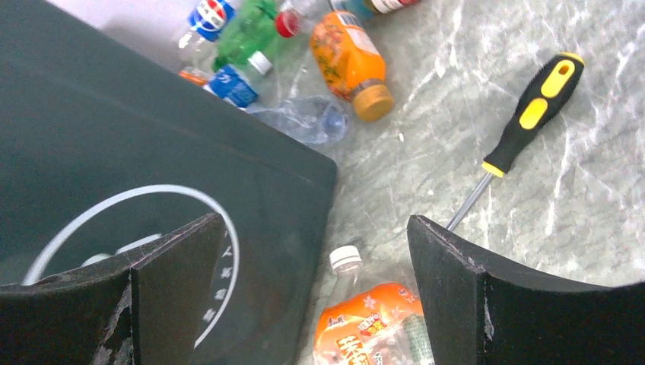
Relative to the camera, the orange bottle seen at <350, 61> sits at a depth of 0.333 m.
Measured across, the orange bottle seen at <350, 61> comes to 0.063 m.
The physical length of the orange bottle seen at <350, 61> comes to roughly 0.121 m.
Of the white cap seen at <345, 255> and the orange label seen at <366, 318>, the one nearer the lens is the orange label.
